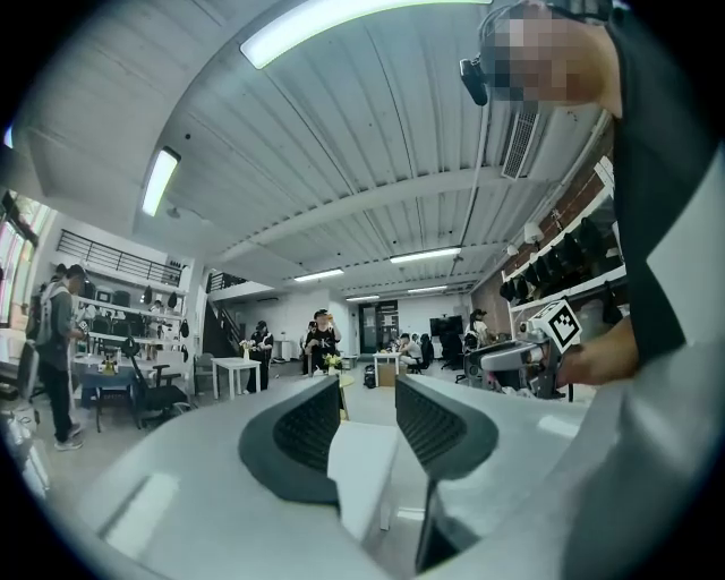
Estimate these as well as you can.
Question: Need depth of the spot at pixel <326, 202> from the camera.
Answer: 204.3 centimeters

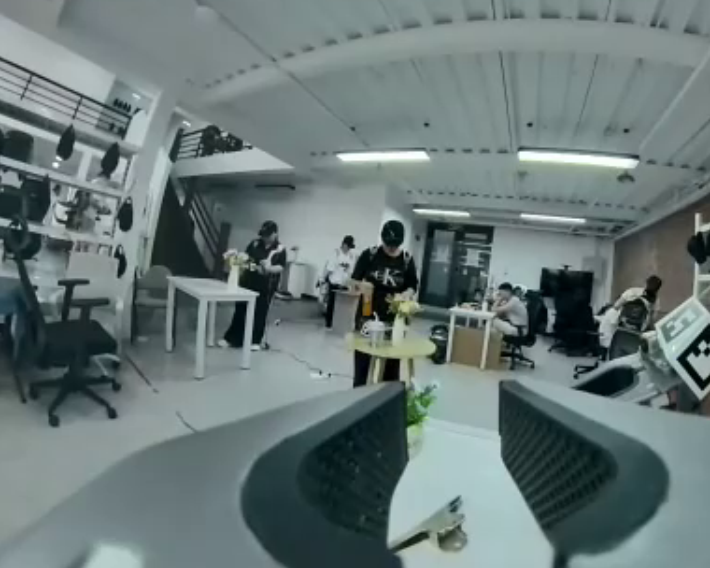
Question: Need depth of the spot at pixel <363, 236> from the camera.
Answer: 462.3 centimeters

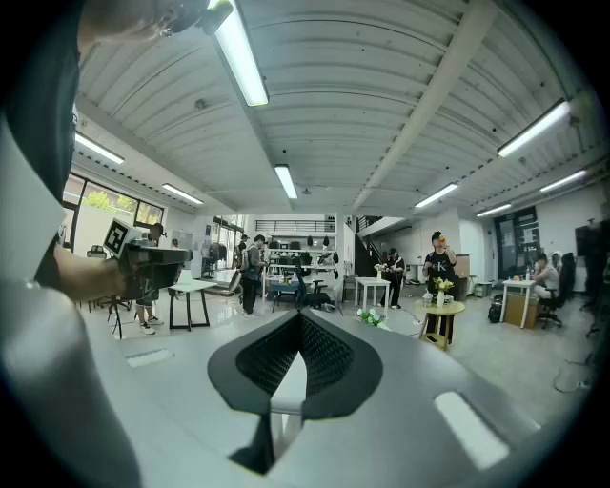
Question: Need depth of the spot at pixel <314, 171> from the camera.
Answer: 262.5 centimeters

